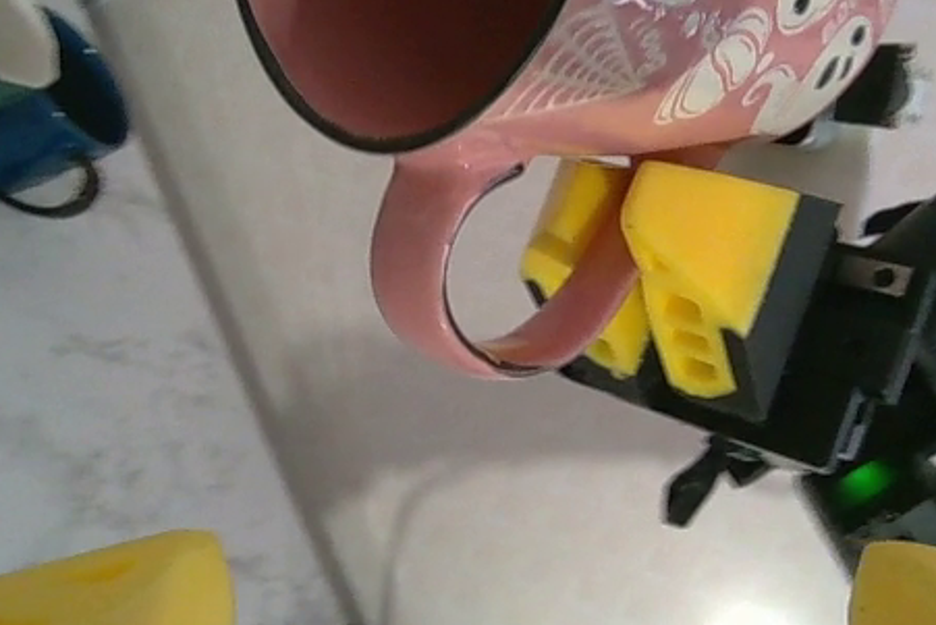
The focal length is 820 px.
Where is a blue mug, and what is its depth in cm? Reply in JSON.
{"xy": [65, 125], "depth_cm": 44.4}
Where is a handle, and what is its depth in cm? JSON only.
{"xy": [428, 202], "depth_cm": 13.8}
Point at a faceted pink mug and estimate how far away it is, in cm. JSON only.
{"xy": [470, 1], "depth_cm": 17.3}
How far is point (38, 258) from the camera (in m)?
0.51
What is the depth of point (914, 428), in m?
0.31
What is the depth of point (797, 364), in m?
0.22
